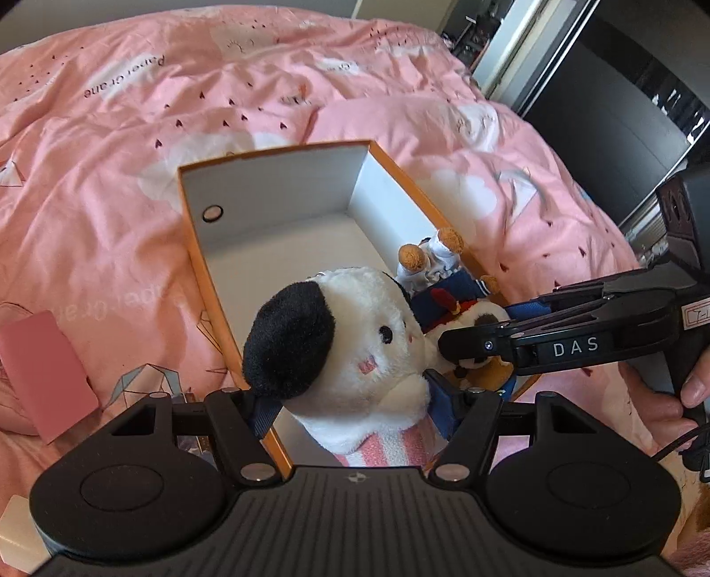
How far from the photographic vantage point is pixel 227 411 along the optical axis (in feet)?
0.280

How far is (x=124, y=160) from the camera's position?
0.319 meters

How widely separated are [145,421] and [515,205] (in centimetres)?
47.0

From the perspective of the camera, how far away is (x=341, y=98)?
57.0 centimetres

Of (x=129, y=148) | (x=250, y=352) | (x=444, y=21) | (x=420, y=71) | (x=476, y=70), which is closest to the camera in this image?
(x=250, y=352)

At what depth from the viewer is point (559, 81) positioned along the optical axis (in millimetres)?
1384

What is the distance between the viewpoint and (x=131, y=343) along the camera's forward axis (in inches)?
9.85

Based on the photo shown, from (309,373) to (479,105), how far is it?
0.789m

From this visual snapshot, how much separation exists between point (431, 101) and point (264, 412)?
2.144ft

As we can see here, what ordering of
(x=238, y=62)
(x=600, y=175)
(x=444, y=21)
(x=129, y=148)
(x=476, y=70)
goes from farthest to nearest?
(x=476, y=70), (x=444, y=21), (x=600, y=175), (x=238, y=62), (x=129, y=148)

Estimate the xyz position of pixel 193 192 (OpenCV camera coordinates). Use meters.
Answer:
(-0.153, -0.098, 0.274)

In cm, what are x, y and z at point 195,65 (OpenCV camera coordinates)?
(-31.9, -45.9, 48.2)

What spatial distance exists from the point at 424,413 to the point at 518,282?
314 mm

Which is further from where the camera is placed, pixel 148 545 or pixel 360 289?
pixel 360 289

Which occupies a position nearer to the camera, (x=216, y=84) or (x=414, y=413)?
(x=414, y=413)

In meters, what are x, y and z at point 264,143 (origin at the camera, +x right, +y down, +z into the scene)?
(-0.134, -0.225, 0.435)

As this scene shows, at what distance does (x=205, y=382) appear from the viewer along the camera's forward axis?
10.74 inches

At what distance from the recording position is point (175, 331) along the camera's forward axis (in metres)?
0.276

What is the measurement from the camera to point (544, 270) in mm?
373

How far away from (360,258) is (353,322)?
28.3cm

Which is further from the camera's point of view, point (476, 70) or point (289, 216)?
point (476, 70)

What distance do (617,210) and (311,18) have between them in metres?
1.744

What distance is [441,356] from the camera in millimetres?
202
